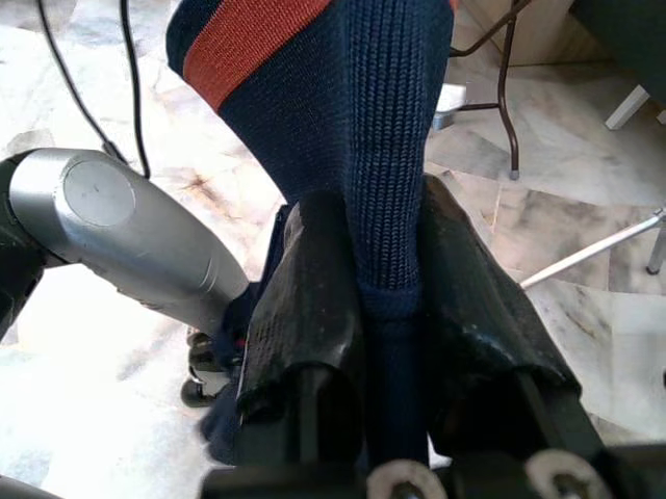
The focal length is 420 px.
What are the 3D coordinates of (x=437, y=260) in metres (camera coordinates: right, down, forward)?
(0.016, 0.002, 0.065)

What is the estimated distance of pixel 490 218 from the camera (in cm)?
109.4

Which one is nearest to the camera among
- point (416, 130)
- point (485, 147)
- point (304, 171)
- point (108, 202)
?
point (416, 130)

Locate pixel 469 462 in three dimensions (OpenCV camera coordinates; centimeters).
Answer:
(2.0, 3.2, 6.2)

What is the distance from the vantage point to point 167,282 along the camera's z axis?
1.112ft

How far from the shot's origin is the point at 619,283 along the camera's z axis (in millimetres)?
1031

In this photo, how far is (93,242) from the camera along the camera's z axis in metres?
0.285

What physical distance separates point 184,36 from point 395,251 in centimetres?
9.1

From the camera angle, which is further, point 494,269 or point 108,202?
point 108,202

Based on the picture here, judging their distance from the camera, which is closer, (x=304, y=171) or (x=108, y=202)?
(x=304, y=171)

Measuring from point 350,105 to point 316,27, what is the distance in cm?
4.2

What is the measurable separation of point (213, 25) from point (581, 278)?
3.693ft

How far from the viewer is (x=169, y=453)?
2.475 ft

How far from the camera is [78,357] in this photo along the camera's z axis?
0.833 m

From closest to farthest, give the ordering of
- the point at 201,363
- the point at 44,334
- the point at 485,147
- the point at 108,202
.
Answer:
the point at 108,202 < the point at 201,363 < the point at 44,334 < the point at 485,147

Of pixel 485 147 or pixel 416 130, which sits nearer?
pixel 416 130

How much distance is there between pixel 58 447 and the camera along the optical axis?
0.754 meters

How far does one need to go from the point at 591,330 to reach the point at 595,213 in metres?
0.360

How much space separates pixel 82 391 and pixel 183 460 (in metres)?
0.243

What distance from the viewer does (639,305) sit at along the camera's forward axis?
3.293 feet

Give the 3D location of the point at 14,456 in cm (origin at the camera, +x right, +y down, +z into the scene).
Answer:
(-57.3, 37.7, 74.6)

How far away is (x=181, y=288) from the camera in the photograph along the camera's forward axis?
1.158 ft

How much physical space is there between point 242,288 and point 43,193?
0.204 meters
